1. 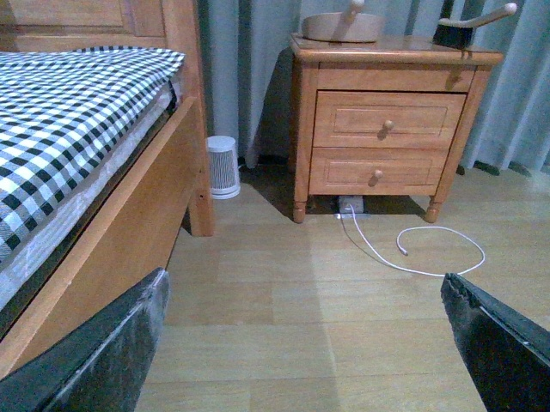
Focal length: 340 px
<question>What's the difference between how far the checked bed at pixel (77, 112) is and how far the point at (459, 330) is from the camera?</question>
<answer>Around 28.6 cm.</answer>
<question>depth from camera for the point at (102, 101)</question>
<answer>Around 42.2 cm.</answer>
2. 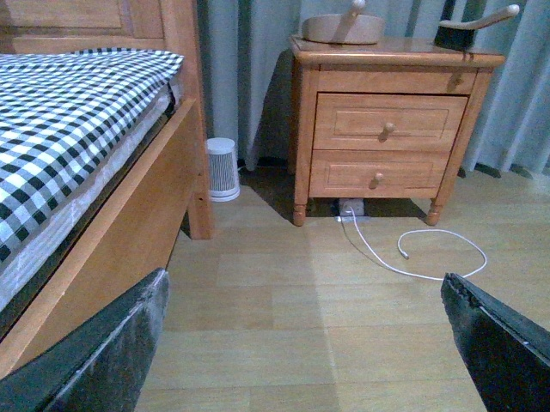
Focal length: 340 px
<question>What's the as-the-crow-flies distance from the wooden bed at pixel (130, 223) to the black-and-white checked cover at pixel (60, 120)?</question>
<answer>Around 13.2 cm.</answer>
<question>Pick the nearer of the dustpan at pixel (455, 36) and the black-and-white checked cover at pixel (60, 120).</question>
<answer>The black-and-white checked cover.</answer>
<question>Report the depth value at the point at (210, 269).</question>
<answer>Around 88.8 cm.</answer>
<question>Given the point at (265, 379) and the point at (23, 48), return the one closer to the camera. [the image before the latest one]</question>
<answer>The point at (265, 379).</answer>
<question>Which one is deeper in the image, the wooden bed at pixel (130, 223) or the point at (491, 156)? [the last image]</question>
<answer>The point at (491, 156).</answer>
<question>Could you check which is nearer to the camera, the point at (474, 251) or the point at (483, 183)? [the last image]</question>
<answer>The point at (474, 251).</answer>
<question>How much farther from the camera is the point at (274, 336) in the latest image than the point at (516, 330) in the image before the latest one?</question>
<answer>64.2 cm.</answer>
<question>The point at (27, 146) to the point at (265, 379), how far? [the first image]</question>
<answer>Around 54.2 cm.</answer>
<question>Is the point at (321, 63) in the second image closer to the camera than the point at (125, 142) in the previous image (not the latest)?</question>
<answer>No.</answer>
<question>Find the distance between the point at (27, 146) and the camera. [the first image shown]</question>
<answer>Around 29.3 cm.</answer>
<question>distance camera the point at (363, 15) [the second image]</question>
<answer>Around 85.5 cm.</answer>
